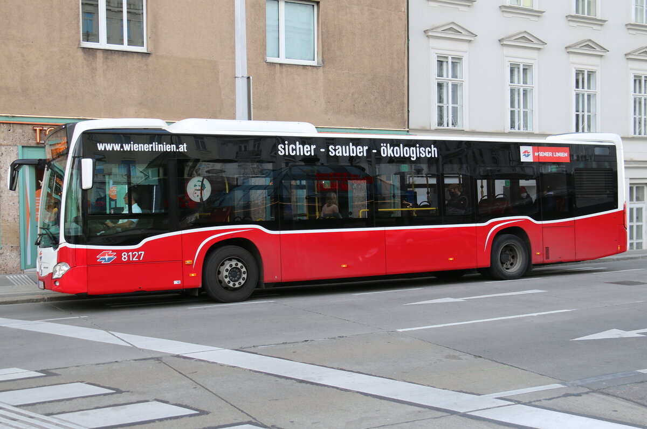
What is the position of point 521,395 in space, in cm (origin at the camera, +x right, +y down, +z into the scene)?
(174, 159, 589)

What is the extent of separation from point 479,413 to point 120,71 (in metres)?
14.1

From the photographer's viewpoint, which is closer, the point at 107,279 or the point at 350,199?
the point at 107,279

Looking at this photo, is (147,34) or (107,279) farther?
(147,34)

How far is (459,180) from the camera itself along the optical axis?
1418 cm

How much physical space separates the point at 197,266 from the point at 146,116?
7.06 metres

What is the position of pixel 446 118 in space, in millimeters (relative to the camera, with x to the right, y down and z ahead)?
(4103, -3205, 22281)

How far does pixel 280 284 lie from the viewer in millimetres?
14867

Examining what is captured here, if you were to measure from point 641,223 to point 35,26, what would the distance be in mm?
22157

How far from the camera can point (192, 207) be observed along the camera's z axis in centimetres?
1145

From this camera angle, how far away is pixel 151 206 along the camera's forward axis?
1111 cm

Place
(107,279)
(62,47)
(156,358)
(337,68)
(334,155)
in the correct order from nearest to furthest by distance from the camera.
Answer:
(156,358) → (107,279) → (334,155) → (62,47) → (337,68)

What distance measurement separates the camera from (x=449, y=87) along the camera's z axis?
2230 centimetres

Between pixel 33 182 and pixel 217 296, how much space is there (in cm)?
714

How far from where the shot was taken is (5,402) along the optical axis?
222 inches

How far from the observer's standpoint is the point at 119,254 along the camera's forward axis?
10828 mm

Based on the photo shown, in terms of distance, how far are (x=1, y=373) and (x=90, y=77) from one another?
11.2 meters

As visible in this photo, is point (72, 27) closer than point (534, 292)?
No

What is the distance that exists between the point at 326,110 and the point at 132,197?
9.71m

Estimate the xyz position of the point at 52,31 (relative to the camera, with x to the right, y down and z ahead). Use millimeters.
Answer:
(-6485, -4373, 15984)

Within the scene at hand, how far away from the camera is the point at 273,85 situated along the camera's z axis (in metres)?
18.9

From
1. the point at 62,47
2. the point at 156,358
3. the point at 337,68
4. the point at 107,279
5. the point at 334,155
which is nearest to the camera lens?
the point at 156,358

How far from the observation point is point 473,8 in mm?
22703
